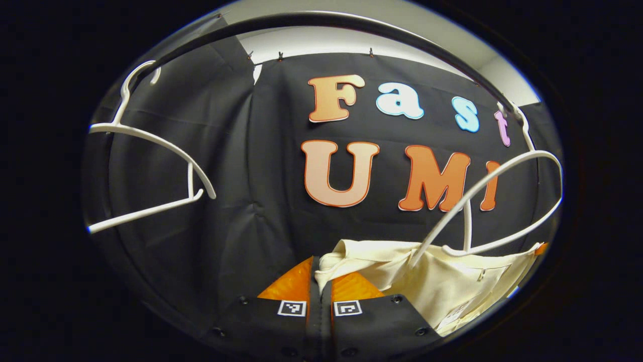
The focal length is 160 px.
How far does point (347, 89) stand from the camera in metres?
0.633

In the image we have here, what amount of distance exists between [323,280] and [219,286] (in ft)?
2.153

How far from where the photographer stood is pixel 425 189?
582 millimetres

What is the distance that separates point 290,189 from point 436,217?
2.268 feet

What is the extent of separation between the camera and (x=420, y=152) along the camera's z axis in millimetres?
566

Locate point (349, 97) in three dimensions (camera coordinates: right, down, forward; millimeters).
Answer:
(131, -438, 631)

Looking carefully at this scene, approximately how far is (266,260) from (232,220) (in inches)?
11.10

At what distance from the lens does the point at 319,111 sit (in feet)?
2.132

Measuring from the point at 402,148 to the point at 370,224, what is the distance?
390mm

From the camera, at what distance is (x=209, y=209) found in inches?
17.61

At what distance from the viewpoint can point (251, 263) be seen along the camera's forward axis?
56.1 cm

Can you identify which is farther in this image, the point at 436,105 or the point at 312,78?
the point at 312,78

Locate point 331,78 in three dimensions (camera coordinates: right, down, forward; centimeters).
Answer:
(5.1, -59.5, 64.7)

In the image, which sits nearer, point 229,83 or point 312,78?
point 229,83

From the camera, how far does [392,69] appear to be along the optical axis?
1.901 feet

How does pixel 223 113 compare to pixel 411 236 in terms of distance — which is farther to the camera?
pixel 411 236

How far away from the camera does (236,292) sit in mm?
468

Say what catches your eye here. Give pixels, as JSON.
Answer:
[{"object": "cream-coloured cloth garment", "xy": [452, 282]}, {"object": "white plastic hanger", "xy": [495, 200]}, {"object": "black curved metal rail", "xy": [321, 22]}]
